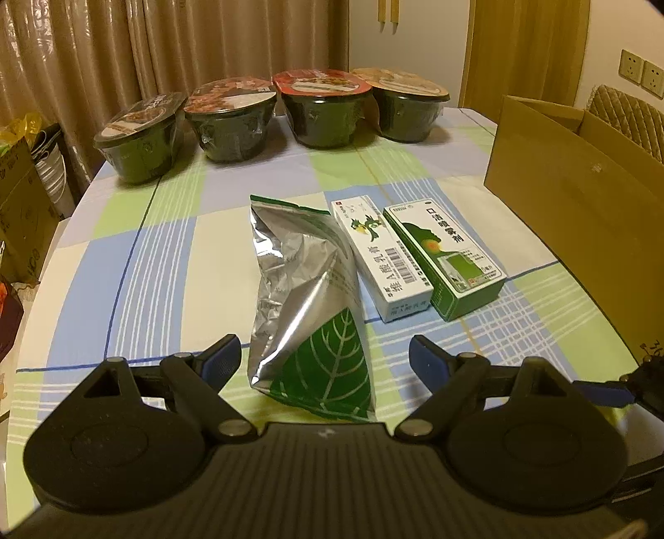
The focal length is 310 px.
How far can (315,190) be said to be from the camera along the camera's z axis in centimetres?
34.8

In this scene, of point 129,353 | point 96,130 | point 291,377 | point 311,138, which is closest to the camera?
point 291,377

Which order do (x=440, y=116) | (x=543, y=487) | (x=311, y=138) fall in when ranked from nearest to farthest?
(x=543, y=487), (x=311, y=138), (x=440, y=116)

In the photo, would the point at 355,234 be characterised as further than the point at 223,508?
Yes

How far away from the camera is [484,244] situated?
0.935 ft

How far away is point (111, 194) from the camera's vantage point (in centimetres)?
36.4

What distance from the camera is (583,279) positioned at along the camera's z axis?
23.6 cm

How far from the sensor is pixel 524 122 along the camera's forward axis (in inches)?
10.26

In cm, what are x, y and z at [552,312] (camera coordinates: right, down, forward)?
(20.4, 4.4, 22.3)

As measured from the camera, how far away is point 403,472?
0.05 m

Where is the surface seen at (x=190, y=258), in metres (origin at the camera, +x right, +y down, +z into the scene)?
(-0.128, -0.005, 0.275)

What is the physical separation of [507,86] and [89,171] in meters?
1.66

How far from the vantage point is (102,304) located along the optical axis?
23.3 cm

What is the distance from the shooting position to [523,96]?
24.15 inches

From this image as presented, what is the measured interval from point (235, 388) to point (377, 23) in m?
1.13

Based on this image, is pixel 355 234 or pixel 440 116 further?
pixel 440 116

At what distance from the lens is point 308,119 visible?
0.38m

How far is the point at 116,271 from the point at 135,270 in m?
0.03

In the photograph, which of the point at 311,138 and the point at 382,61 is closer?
the point at 311,138

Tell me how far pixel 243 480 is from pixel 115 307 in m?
0.26

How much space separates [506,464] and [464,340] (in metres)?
0.18

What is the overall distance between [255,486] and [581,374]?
0.26 m

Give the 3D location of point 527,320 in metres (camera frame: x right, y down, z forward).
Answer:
(0.170, 0.048, 0.219)
